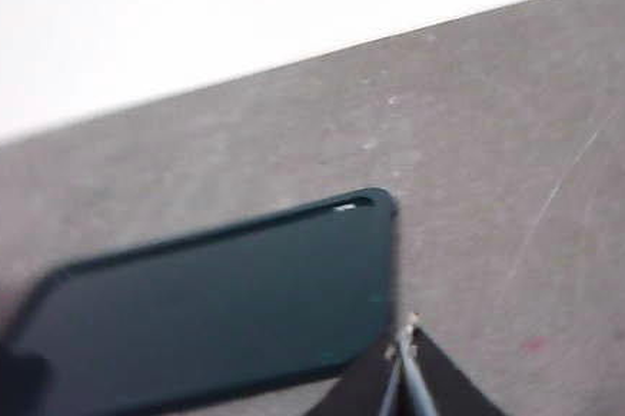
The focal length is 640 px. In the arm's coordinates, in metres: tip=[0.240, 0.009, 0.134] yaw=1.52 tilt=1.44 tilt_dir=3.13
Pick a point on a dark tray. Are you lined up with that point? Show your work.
Dark tray: pixel (220, 308)
Spot straight below the gripper: below the picture
Error right in the picture ≈ -0.142 m
Error up in the picture ≈ 0.209 m
Picture right, in the arm's axes = (cos(yaw), sin(yaw)) = (cos(1.52), sin(1.52)) = (0.051, 0.999)
Picture up, in the arm's axes = (-sin(yaw), cos(yaw)) = (-0.999, 0.051)
Move = error right * picture right + error up * picture up = -0.142 * (0.051, 0.999) + 0.209 * (-0.999, 0.051) = (-0.216, -0.131) m
Goal = tip + move = (0.240, 0.009) + (-0.216, -0.131) = (0.024, -0.122) m
Length of the move = sqrt((-0.216)^2 + (-0.131)^2) = 0.253 m
Lined up (within 0.02 m)? 0.253 >= 0.02, so no
